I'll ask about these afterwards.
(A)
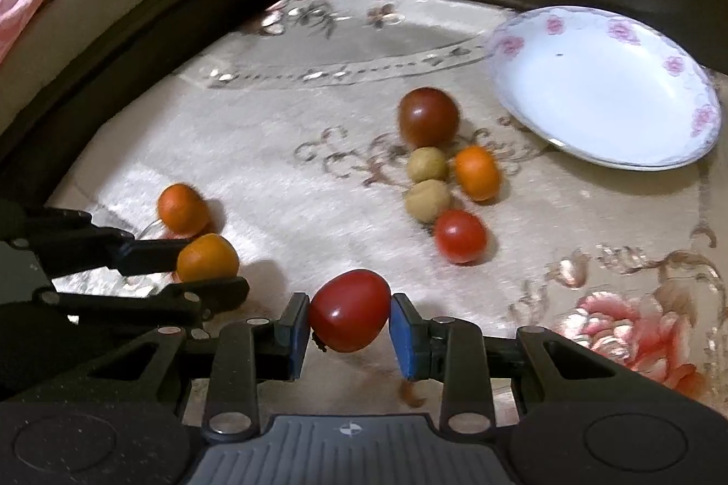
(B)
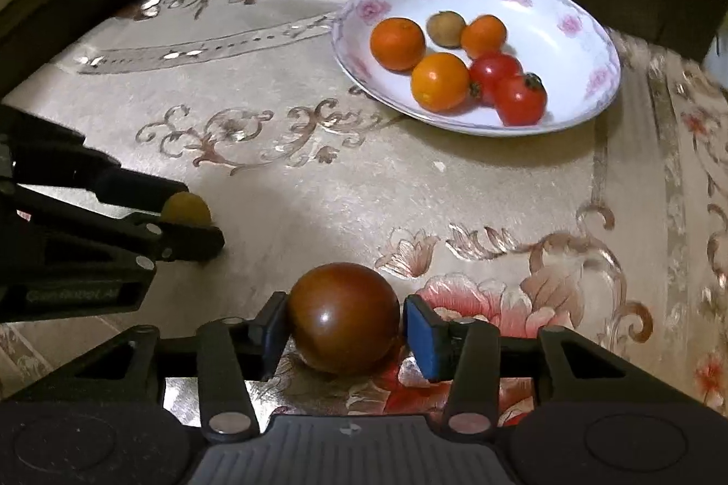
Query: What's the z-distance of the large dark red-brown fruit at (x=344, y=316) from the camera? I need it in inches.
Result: 4.7
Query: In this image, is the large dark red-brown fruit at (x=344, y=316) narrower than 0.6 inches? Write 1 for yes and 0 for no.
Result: 0
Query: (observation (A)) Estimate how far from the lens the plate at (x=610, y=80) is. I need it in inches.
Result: 10.4
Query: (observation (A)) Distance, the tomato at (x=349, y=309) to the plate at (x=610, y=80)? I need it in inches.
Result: 10.9
